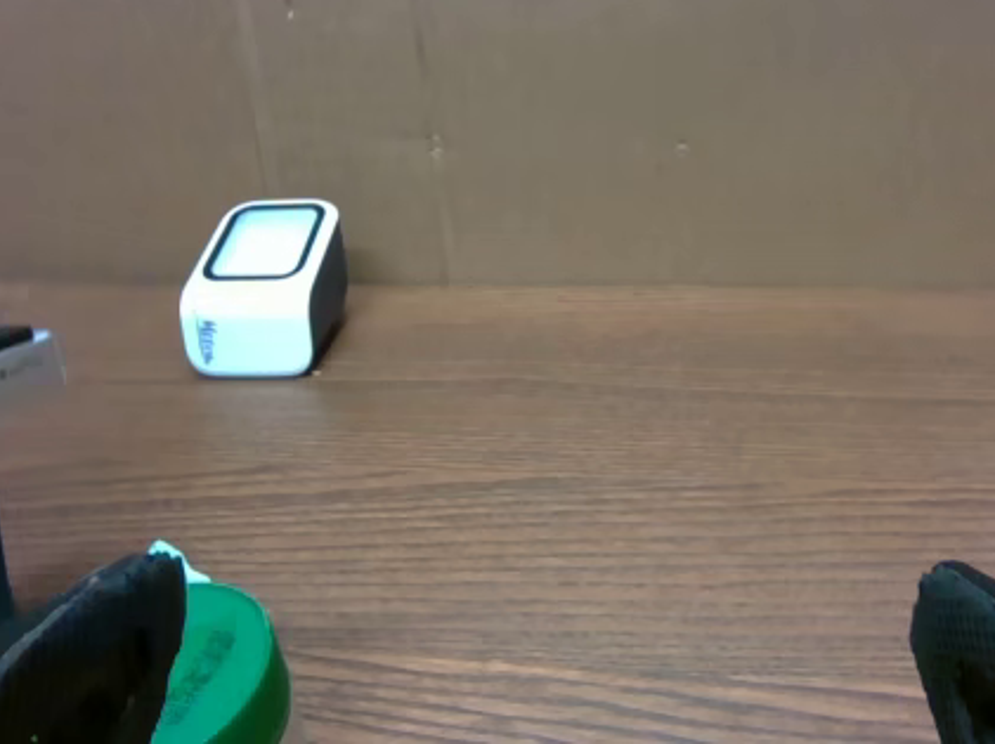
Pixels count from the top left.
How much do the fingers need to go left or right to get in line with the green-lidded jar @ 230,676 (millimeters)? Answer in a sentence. Seen from the wrist camera, the green-lidded jar @ 230,676 is offset from the fingertips by 87 millimeters left.
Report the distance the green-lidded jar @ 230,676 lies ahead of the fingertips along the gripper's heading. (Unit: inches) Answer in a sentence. Looking down the gripper's axis, the fingertips are behind the green-lidded jar @ 230,676 by 2.9 inches.
